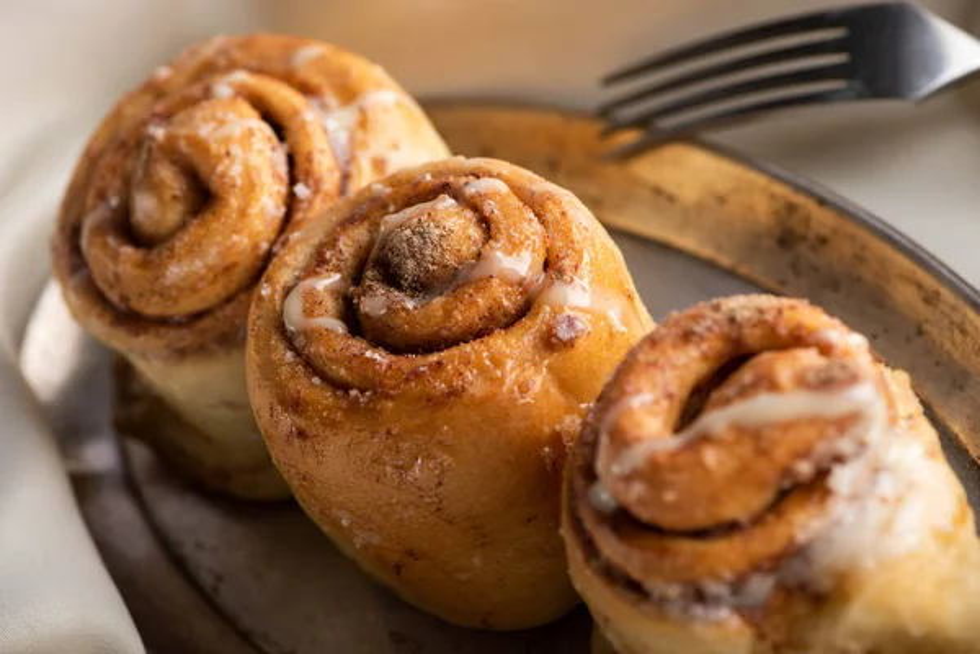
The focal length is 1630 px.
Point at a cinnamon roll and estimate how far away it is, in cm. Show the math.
Location: (443, 378)
Edge pixels: (436, 613), (449, 159)
Apparent size = √((449 - 436)² + (613 - 159)²) = 454 px
Real size ≈ 6.5 cm
Distance from the camera = focal length · real size / apparent size = 1630 · 6.5 / 454 = 23.3 cm
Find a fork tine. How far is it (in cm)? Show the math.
Location: (734, 92)
Edge pixels: (603, 131), (848, 66)
Apparent size = √((848 - 603)² + (131 - 66)²) = 253 px
Real size ≈ 4.9 cm
Distance from the camera = focal length · real size / apparent size = 1630 · 4.9 / 253 = 31.6 cm
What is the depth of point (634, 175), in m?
0.320
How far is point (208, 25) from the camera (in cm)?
41.0
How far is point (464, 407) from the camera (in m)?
0.223
